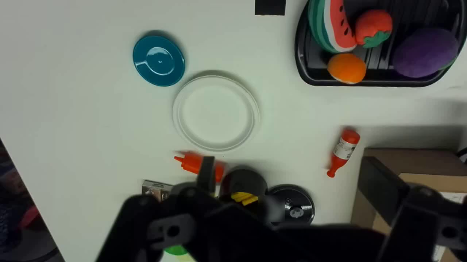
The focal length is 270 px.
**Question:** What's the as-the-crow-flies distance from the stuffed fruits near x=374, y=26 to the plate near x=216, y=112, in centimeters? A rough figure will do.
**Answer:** roughly 31 cm

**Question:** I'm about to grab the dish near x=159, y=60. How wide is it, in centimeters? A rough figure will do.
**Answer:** I'd put it at 10 cm.

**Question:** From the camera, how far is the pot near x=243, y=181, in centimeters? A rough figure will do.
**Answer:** It's roughly 57 cm from the lens.

